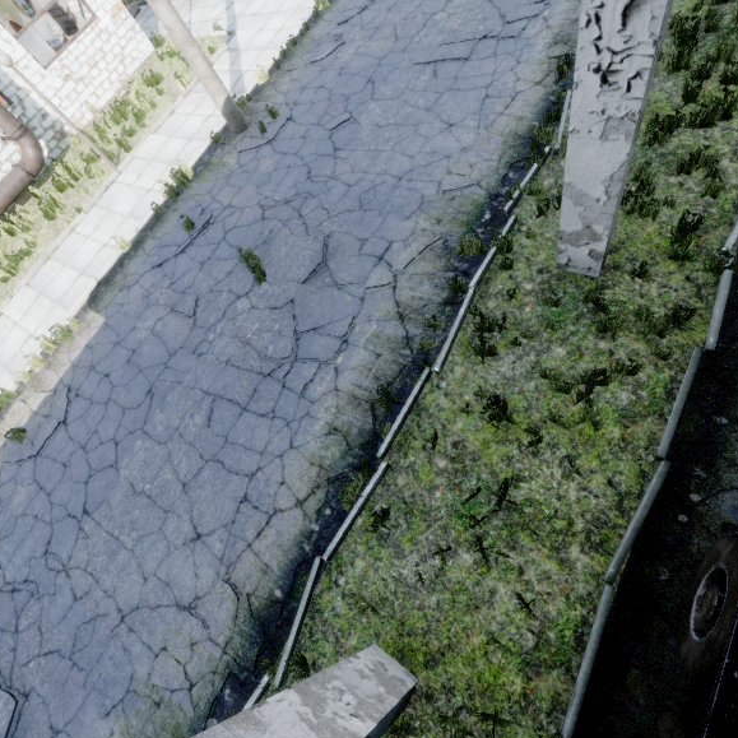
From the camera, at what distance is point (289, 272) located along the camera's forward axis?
26.3 feet

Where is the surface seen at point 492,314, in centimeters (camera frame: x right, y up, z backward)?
(189, 85, -627)

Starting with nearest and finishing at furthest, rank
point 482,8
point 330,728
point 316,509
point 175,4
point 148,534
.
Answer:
point 330,728
point 316,509
point 148,534
point 482,8
point 175,4

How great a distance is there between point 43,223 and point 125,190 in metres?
3.36

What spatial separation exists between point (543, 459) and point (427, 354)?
2.18 m

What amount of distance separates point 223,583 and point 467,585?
3.37 m

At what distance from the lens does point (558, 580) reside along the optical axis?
469 cm

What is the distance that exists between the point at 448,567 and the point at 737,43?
9041mm

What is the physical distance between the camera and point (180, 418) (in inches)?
293

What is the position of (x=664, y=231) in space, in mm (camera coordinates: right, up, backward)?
(4252, 1990, -5930)

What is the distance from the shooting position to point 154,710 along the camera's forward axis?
5.51 m

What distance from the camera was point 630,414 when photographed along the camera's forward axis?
5.12 meters

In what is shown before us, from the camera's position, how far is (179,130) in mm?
12231

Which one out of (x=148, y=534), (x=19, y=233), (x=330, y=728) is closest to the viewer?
(x=330, y=728)

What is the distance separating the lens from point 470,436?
18.5ft

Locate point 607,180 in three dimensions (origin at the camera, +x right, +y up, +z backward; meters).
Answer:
(2.64, 2.10, -4.53)

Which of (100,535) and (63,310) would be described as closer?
(100,535)

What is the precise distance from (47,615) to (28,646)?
19.3 inches

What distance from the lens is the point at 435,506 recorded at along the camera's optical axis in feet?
17.8

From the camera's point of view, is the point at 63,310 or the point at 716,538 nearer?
the point at 716,538

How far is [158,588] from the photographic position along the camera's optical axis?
20.4 feet

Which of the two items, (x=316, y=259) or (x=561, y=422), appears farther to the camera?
(x=316, y=259)

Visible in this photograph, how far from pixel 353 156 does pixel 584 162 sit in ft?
19.0
